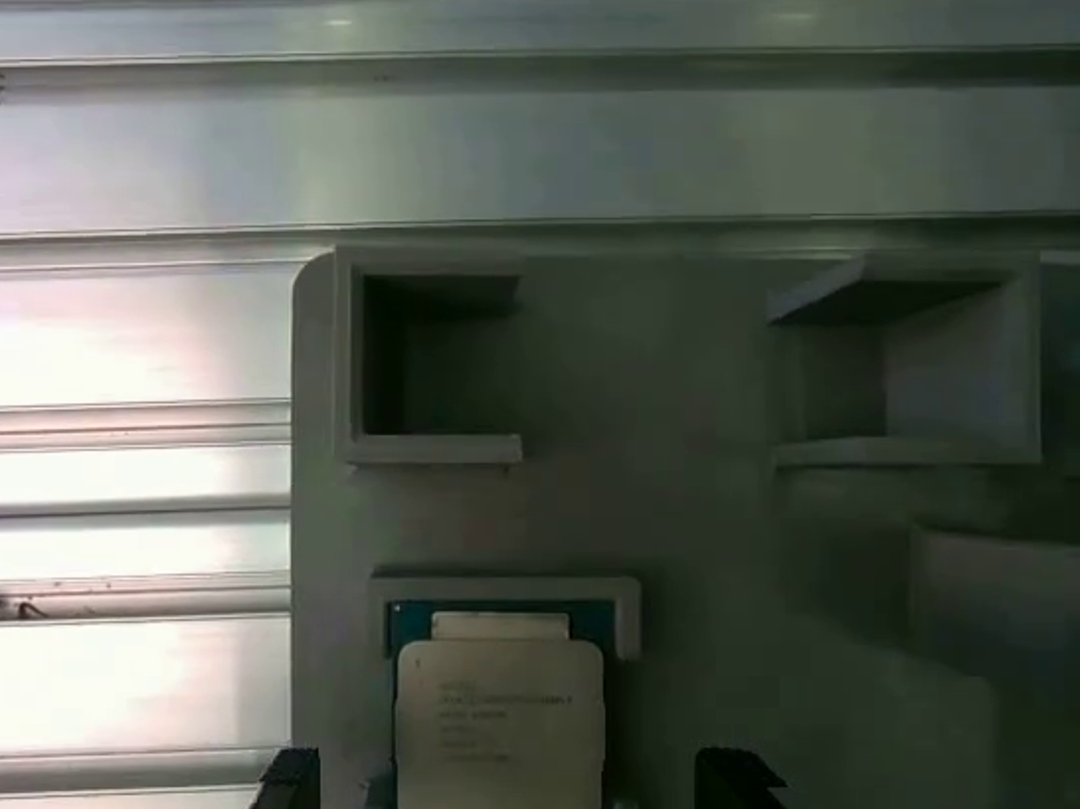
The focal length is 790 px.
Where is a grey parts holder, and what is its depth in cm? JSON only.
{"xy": [908, 355], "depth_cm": 16.7}
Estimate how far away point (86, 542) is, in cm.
18.0
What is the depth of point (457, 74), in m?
0.18
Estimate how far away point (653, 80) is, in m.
0.18
